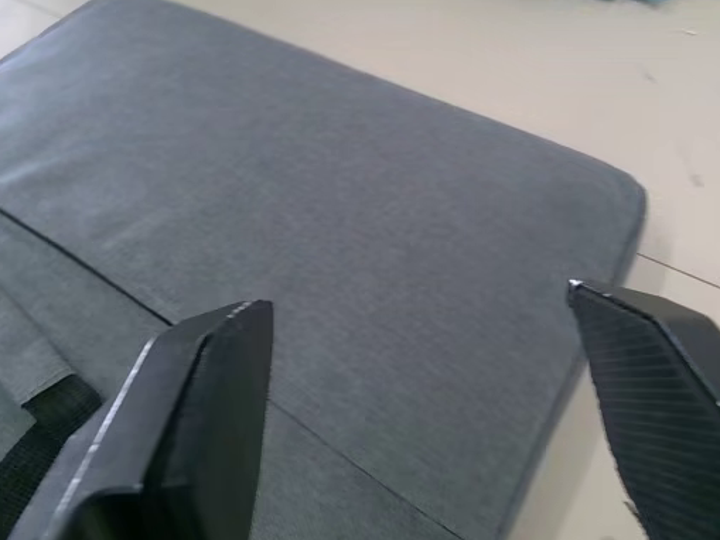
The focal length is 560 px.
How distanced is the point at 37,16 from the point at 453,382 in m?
0.453

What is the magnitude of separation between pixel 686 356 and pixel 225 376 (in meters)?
0.058

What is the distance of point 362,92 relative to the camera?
31.6 cm

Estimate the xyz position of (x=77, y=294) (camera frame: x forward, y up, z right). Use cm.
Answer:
(25.0, -1.1, -12.6)

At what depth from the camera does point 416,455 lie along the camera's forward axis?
20.7 centimetres

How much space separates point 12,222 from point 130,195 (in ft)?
0.197

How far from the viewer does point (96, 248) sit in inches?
10.25

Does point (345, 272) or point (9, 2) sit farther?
point (9, 2)

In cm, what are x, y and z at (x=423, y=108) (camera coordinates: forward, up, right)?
(30.9, 9.0, 3.6)

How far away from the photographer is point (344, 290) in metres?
0.241

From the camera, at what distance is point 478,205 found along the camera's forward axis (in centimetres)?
27.2

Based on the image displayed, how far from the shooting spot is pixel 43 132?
31.2 cm

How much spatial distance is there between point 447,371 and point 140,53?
0.908ft

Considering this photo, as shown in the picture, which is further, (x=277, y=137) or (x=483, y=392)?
(x=277, y=137)

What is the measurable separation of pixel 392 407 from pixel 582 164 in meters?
0.169

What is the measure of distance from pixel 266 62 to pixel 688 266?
0.268 metres

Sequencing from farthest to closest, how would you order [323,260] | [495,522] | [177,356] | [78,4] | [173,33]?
[78,4], [173,33], [323,260], [495,522], [177,356]

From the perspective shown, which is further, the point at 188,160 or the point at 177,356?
the point at 188,160

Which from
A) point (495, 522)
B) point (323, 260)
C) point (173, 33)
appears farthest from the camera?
point (173, 33)

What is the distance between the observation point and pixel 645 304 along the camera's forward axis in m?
0.081

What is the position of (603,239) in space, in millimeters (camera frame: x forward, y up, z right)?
(268, 15, 118)

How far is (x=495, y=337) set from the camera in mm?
234

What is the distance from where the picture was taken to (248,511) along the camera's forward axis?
0.248 feet
